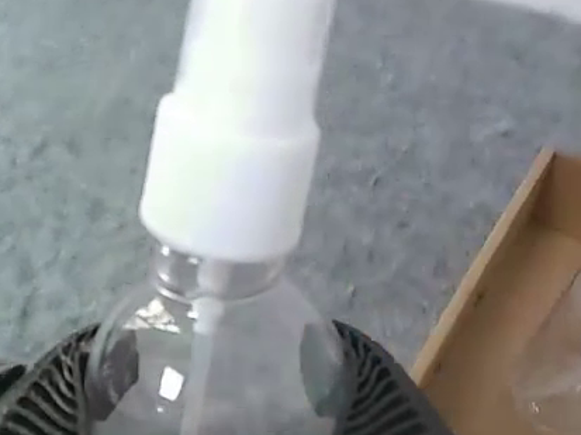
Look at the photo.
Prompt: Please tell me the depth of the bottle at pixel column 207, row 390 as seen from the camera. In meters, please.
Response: Estimated at 0.087 meters.

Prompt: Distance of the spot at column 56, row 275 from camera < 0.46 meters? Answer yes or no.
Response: Yes

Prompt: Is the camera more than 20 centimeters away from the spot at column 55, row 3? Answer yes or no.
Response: Yes

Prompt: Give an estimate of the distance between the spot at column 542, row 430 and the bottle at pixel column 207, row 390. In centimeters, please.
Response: Looks like 22.7 centimeters.

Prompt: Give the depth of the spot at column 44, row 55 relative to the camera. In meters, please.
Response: 0.427 meters from the camera.

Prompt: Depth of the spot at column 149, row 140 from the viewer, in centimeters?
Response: About 37.5 centimeters.

